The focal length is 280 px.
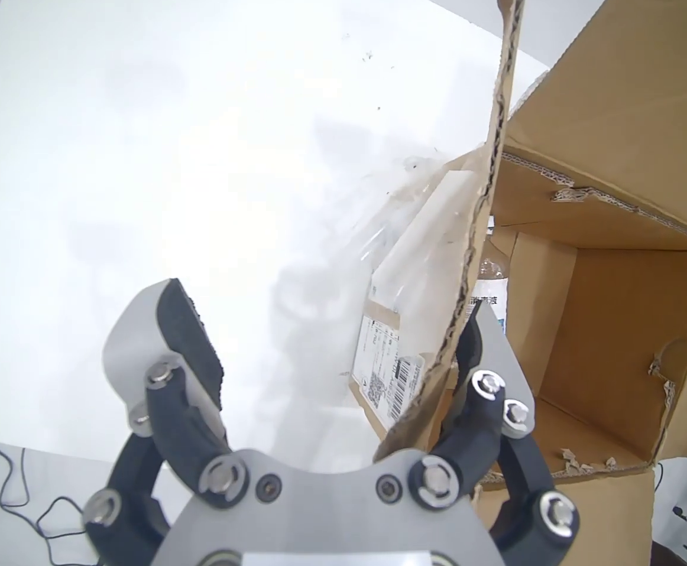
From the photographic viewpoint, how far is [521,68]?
0.349m

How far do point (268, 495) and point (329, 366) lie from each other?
28.4cm

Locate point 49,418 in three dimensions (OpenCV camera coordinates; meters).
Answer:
(-0.317, 0.146, 0.264)

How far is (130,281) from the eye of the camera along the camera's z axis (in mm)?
270

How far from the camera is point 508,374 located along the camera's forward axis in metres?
0.092

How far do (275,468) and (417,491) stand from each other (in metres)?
0.030

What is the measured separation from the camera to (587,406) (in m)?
0.339

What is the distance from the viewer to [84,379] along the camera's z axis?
0.269m

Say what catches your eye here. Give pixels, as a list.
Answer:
- plastic-wrapped white package (389, 306)

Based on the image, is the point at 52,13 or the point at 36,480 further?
the point at 36,480

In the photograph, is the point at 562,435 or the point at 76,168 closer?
the point at 76,168

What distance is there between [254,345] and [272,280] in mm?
77

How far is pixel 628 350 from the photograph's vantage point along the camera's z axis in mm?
311

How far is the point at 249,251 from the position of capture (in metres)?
0.296

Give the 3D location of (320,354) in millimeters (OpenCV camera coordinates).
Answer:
(-27, 85, 331)

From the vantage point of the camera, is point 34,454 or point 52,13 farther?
point 34,454

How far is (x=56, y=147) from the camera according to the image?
0.239 meters

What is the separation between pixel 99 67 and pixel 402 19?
31.7 cm
